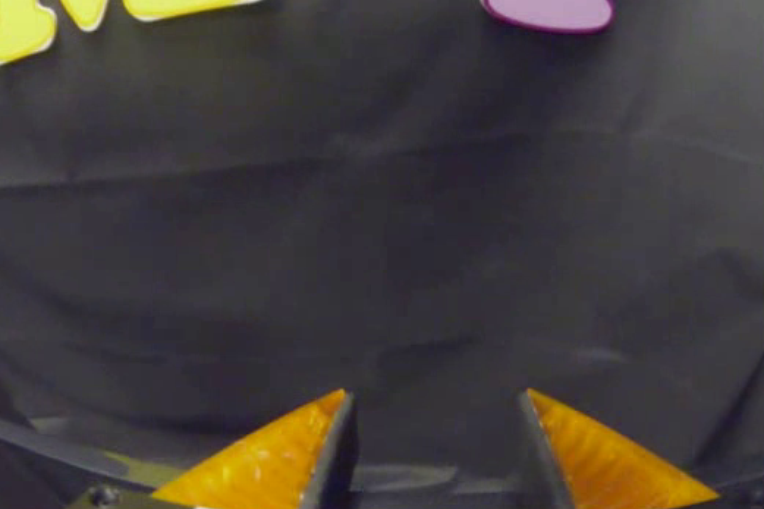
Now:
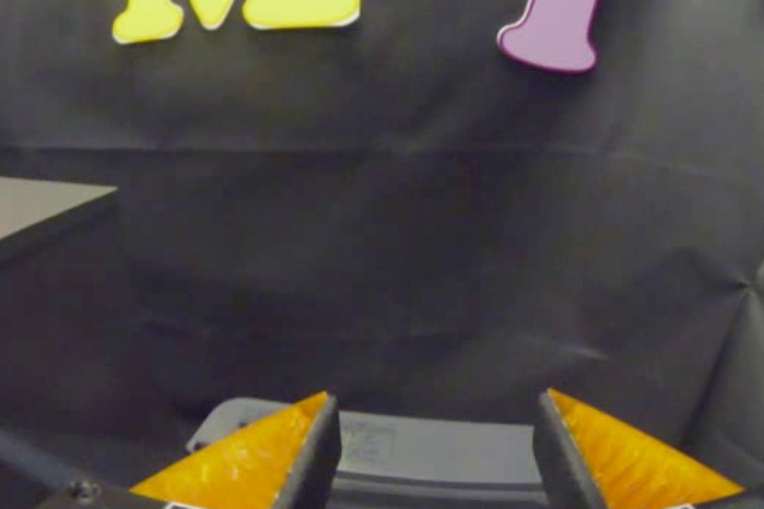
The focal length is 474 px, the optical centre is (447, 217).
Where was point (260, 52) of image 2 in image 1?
[158, 49]
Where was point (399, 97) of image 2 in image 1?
[349, 85]
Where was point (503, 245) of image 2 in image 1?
[503, 255]
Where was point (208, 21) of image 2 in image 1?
[85, 20]
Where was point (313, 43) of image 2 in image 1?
[225, 28]
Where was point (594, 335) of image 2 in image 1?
[613, 341]
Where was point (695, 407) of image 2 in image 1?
[719, 426]
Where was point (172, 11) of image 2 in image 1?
[43, 15]
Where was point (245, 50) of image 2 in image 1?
[139, 49]
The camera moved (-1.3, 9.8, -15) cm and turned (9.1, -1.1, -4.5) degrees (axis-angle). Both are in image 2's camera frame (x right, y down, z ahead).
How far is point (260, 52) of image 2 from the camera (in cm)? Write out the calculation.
Match in image 1: (158, 49)
Lens distortion: too large to triangulate
Estimated depth: about 54.1 cm
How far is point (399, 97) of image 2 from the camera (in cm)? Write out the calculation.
Match in image 1: (349, 85)
Lens distortion: too large to triangulate
Estimated depth: about 59.3 cm
